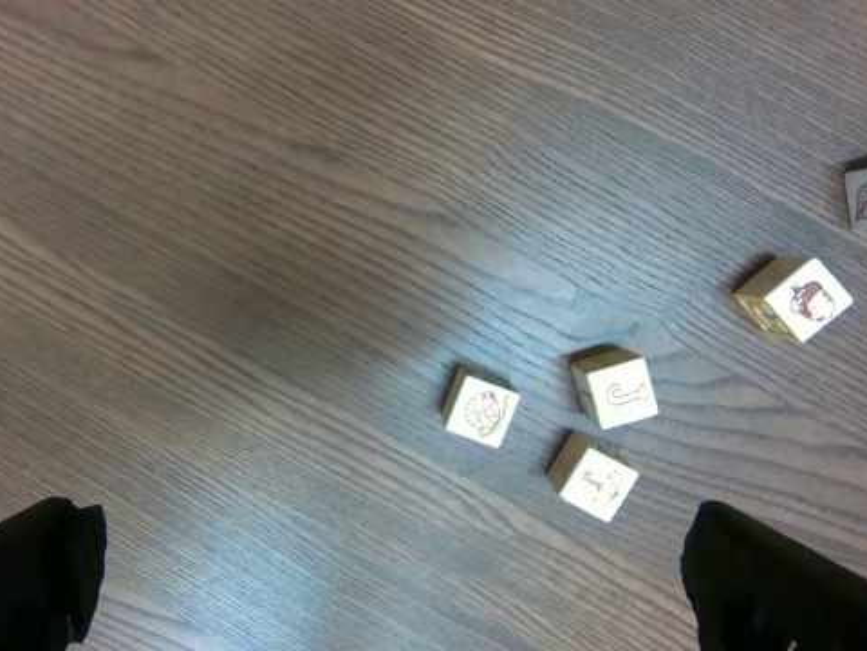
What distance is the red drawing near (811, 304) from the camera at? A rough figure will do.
approx. 0.28 meters

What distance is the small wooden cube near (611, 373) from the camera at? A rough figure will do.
approx. 0.29 meters

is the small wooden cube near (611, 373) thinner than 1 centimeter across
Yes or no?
no

